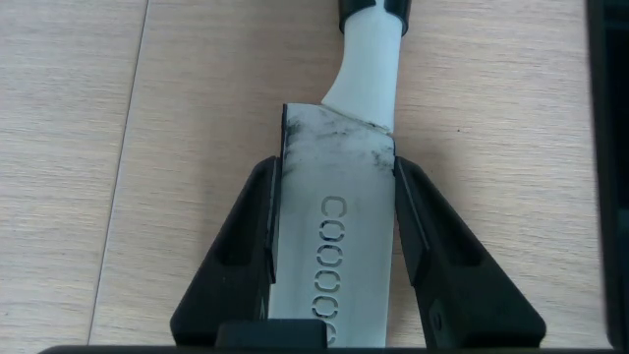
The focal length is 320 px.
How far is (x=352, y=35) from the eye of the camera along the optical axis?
5.47 inches

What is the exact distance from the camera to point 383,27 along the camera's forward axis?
0.450 ft

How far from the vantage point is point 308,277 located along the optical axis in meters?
0.11

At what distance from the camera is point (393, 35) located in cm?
13.9

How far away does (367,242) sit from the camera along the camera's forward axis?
0.12 metres

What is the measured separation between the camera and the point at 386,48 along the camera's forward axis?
13.7cm
